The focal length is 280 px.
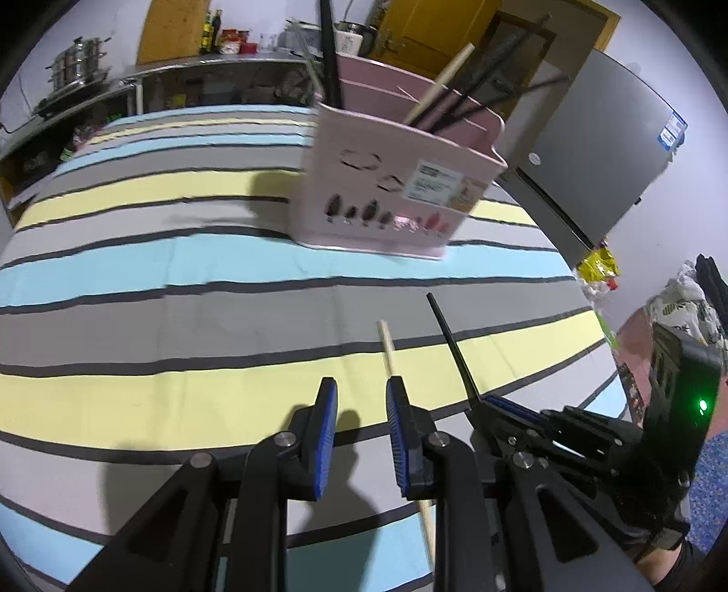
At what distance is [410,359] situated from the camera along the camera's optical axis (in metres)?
0.183

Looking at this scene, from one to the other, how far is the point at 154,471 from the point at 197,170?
0.869 feet

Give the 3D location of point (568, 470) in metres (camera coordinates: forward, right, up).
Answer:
(0.097, 0.107, -0.081)

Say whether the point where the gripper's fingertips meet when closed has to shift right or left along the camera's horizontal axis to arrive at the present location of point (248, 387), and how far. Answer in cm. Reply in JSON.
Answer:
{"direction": "left", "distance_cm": 6.1}

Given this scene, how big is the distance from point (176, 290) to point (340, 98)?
0.559 feet

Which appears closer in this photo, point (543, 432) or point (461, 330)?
point (543, 432)

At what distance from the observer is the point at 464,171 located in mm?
173

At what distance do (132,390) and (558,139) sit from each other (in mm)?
1352

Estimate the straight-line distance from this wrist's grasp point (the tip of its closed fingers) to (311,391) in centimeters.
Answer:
3.6

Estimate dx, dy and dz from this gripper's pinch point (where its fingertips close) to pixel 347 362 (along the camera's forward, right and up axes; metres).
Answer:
(0.038, -0.007, 0.005)

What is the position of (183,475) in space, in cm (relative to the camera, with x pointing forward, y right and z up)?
(5.6, -4.9, -4.5)

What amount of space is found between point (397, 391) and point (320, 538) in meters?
0.092

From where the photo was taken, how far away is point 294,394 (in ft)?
0.486

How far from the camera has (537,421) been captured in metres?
0.146

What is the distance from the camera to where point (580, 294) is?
31.0cm

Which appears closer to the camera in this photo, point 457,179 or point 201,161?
point 457,179

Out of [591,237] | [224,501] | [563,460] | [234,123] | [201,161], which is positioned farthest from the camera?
[591,237]

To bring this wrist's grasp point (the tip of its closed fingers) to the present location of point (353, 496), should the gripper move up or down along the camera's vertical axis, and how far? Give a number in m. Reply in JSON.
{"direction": "down", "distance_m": 0.062}

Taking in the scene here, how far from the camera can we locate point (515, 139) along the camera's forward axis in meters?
2.170

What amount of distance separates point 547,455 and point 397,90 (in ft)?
0.947

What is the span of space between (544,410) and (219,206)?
0.298m

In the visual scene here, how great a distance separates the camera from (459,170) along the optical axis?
0.173m

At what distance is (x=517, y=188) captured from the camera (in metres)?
1.004

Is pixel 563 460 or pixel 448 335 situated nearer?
pixel 563 460

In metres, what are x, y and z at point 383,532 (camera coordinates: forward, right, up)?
(0.118, 0.013, -0.119)

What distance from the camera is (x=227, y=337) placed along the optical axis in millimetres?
152

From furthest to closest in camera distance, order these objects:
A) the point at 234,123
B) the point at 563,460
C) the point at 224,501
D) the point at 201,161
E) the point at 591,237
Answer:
the point at 591,237, the point at 234,123, the point at 201,161, the point at 563,460, the point at 224,501
